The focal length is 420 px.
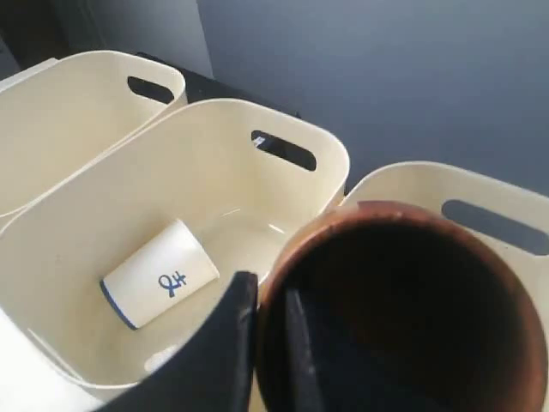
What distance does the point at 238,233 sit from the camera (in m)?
0.448

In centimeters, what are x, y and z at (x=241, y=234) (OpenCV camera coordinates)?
(-3.4, 5.0, 44.7)

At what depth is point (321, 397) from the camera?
0.203 feet

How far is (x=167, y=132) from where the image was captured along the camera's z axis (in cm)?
37.6

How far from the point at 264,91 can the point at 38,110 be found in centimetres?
50.4

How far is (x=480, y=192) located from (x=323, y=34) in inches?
18.21

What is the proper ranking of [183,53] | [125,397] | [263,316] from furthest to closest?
1. [183,53]
2. [263,316]
3. [125,397]

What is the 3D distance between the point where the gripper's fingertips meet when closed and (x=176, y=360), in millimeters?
49

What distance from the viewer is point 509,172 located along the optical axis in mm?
608

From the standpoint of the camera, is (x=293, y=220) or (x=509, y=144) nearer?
(x=293, y=220)

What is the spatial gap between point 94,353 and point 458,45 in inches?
21.07

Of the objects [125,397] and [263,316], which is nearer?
[125,397]

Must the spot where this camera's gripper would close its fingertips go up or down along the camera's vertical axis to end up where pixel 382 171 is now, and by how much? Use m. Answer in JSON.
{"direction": "up", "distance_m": 0.044}

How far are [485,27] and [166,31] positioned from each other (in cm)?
76.2

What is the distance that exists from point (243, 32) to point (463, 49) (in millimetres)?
426

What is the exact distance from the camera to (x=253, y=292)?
0.100 meters

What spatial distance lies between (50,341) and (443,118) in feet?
1.847

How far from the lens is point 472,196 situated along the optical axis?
306mm

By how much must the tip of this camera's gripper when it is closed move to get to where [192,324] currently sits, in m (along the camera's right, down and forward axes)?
(-0.071, 0.090, 0.257)

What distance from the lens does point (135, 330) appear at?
37.8 centimetres

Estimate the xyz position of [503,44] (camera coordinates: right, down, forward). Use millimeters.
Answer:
(273, -169, 505)

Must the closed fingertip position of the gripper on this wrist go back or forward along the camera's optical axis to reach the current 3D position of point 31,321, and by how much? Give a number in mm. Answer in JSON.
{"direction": "forward", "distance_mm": 174}

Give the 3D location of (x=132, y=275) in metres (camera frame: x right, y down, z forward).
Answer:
(-0.122, 0.076, 0.369)

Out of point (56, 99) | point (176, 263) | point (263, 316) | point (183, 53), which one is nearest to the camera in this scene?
point (263, 316)

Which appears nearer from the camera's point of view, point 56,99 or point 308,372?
point 308,372

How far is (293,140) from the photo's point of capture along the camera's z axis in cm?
37.0

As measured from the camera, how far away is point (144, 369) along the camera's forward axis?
354 mm
